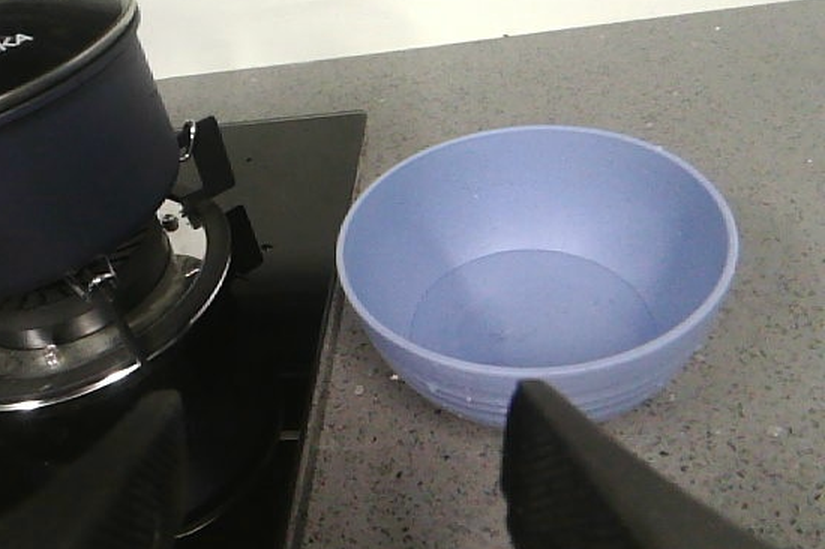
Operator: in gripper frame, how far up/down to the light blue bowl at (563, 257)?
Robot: 6.6 centimeters down
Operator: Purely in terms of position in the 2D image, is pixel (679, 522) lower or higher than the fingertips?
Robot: lower
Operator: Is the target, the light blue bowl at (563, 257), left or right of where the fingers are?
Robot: right
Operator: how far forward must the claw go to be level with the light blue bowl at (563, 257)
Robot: about 23.9 centimeters
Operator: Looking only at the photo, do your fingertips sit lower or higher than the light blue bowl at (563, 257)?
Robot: lower
